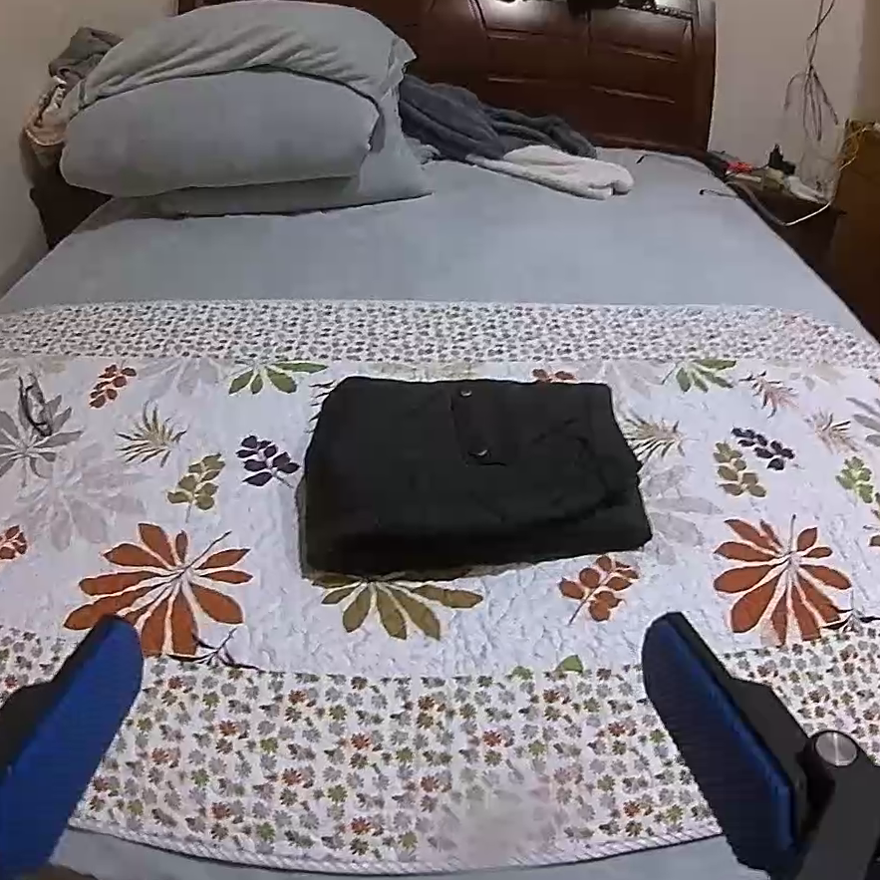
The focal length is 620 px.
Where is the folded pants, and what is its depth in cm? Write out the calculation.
Position in the image: (469, 476)
Edges: (302, 477), (639, 482)
Size in pixels = sqrt((639 - 302)^2 + (482 - 477)^2) = 337 px
Real size ≈ 32.8 cm
Depth = focal length * real size / size in pixels = 620 * 32.8 / 337 = 60.3 cm
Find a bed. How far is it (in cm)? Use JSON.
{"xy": [390, 247], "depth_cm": 111.2}
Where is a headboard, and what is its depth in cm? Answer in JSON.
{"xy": [569, 58], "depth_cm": 164.0}
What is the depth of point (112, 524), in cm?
58.6
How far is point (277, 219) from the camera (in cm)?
122.8
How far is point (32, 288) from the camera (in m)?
1.035
